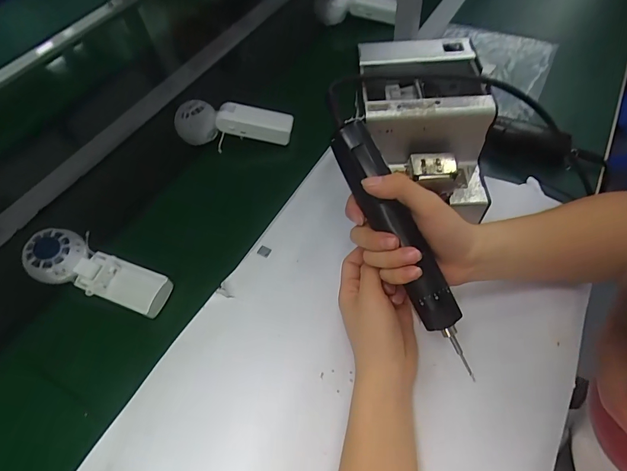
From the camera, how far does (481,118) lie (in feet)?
1.172

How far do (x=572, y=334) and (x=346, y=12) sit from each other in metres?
0.667

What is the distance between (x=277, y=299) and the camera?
41.8cm

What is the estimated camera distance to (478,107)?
1.164 feet

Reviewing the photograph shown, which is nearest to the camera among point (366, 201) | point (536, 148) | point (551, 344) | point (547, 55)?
point (366, 201)

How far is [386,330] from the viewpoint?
0.333 metres

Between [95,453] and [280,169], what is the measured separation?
432mm

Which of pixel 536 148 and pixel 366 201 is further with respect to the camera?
pixel 536 148

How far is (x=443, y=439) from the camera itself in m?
0.354

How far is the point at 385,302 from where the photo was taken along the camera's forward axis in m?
0.339

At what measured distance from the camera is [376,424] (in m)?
0.304

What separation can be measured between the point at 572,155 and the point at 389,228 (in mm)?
314

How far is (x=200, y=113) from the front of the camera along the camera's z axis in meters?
0.560

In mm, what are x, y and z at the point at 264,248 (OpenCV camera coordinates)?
(-59, 15, 459)

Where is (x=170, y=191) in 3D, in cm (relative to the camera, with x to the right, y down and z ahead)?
(-24.4, -7.5, 66.0)

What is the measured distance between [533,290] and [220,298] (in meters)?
0.332

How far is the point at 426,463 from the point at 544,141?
0.400 metres

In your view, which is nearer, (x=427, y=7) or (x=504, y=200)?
(x=504, y=200)

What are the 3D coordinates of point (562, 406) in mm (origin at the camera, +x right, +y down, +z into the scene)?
(228, 156, 352)

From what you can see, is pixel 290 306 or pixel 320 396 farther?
pixel 290 306

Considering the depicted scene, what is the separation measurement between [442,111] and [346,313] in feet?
0.676

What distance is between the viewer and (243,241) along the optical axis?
2.390ft

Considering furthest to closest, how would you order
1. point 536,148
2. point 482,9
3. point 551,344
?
point 482,9, point 536,148, point 551,344
